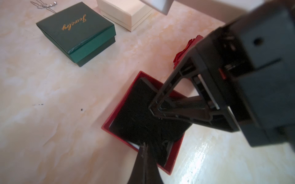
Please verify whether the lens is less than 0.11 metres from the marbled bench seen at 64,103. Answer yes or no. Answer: No.
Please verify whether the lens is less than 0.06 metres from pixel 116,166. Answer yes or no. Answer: No.
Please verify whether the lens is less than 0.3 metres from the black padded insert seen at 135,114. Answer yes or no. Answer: Yes.
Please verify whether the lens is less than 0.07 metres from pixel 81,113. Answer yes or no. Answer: No.
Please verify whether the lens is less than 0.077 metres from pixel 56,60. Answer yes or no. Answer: No.
